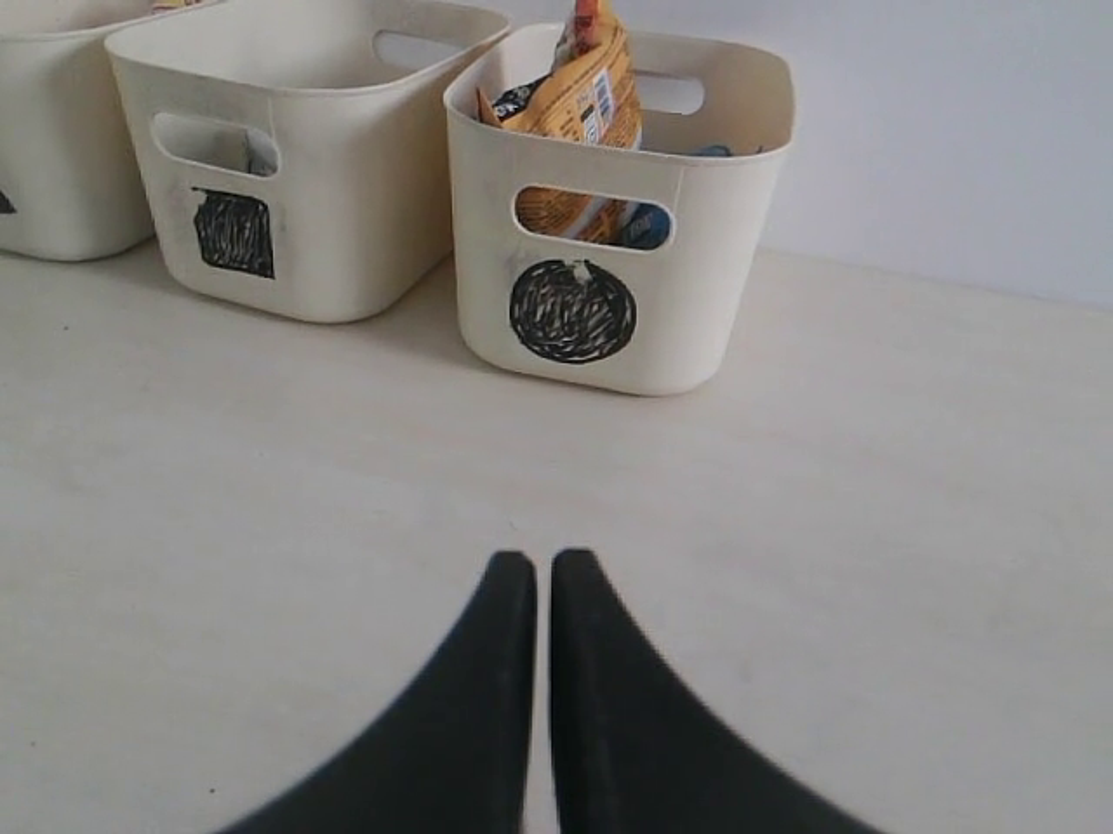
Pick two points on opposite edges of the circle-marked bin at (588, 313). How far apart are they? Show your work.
True size ≈ 15.9 cm
Edge pixels: (454, 189), (763, 229)
Size in the image = √((763 - 454)² + (229 - 189)²) = 312 px
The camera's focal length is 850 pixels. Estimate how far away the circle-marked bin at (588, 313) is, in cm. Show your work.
Depth = focal length × true size / size in the image = 850 × 15.9 / 312 = 43.3 cm
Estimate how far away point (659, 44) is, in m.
0.59
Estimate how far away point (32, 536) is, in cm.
36.5
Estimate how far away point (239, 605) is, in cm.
34.1
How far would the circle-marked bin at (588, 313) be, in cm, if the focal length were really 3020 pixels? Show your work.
Depth = focal length × true size / size in the image = 3020 × 15.9 / 312 = 153.9 cm
